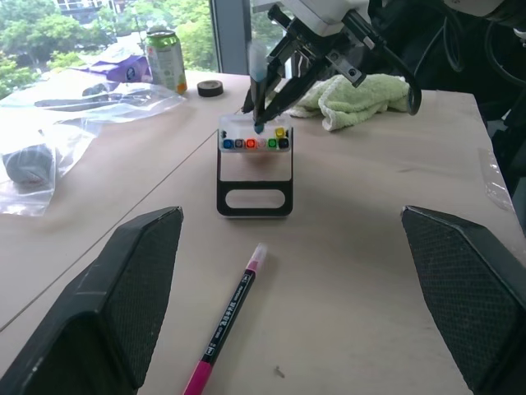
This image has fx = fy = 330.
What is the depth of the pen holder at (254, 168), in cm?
31.4
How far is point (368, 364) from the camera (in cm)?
20.2
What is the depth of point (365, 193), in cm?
34.3
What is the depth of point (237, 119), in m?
0.316
